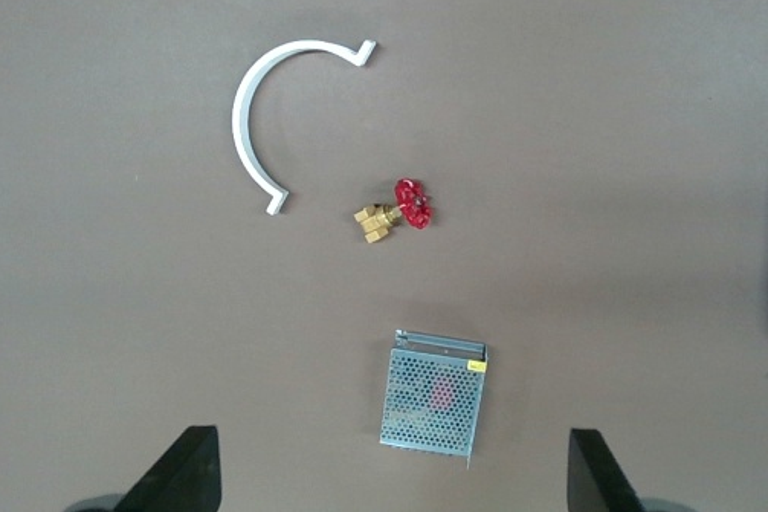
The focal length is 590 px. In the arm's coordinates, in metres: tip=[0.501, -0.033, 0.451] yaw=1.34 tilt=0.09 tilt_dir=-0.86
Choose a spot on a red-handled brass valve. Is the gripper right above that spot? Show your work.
Red-handled brass valve: at (376, 219)
Spot straight below the gripper: (444, 226)
Offset right in the image ≈ -0.067 m
Offset up in the image ≈ 0.011 m
Image right, in the arm's axes = (cos(yaw), sin(yaw)) = (cos(1.34), sin(1.34)) = (0.229, 0.973)
Image up, in the arm's axes = (-sin(yaw), cos(yaw)) = (-0.973, 0.229)
Move = offset right × image right + offset up × image up = -0.067 × (0.229, 0.973) + 0.011 × (-0.973, 0.229) = (-0.026, -0.063) m
Target = tip + move = (0.501, -0.033) + (-0.026, -0.063) = (0.475, -0.096) m
Length of the move = √((-0.026)² + (-0.063)²) = 0.068 m
Lined up (within 0.02 m)? 0.068 ≥ 0.02, so no
